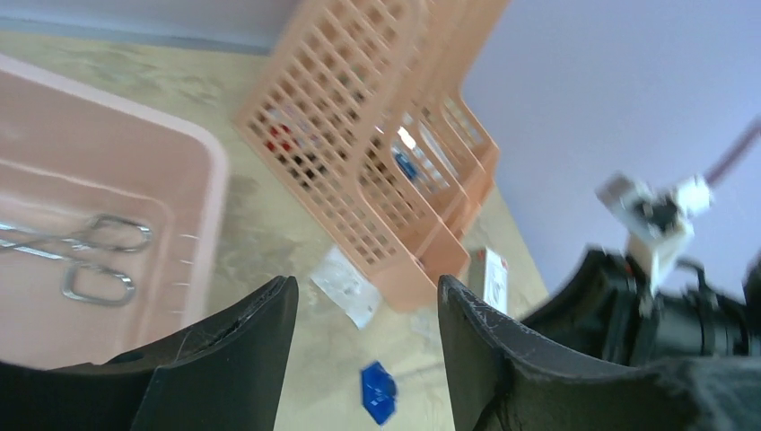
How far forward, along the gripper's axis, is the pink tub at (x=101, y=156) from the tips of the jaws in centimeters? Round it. About 14cm.
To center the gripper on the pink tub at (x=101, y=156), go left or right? Left.
